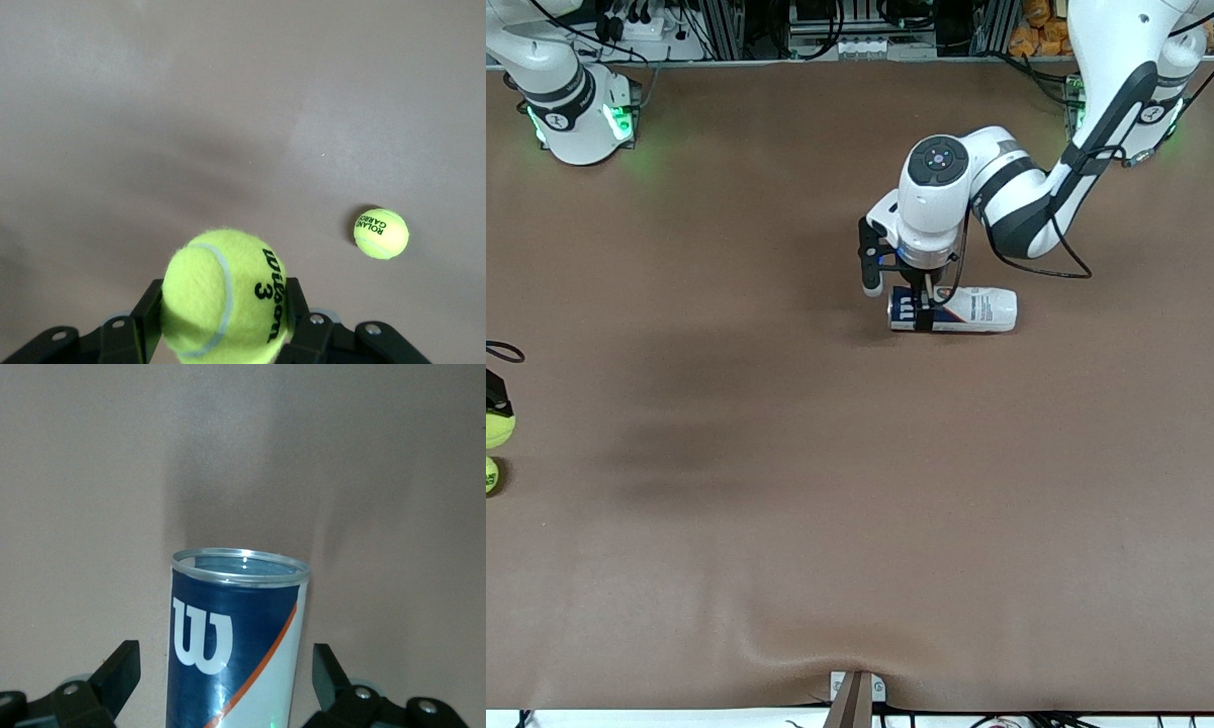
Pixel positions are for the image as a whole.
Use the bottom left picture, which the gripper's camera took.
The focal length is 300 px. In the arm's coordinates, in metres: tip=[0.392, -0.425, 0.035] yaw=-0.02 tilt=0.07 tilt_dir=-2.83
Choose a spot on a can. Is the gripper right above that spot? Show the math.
Can: pixel (234, 637)
Going straight down, the gripper lands at: (226, 660)
Error right in the image ≈ 0.008 m
Error up in the image ≈ 0.027 m
Image right, in the arm's axes = (cos(yaw), sin(yaw)) = (cos(-0.02), sin(-0.02)) = (1.000, -0.020)
Image up, in the arm's axes = (-sin(yaw), cos(yaw)) = (0.020, 1.000)
Move = error right · image right + error up · image up = 0.008 · (1.000, -0.020) + 0.027 · (0.020, 1.000) = (0.009, 0.027) m
Target = tip + move = (0.392, -0.425) + (0.009, 0.027) = (0.401, -0.398) m
Length of the move = √(0.009² + 0.027²) = 0.028 m
Lined up (within 0.02 m)? 0.028 ≥ 0.02, so no
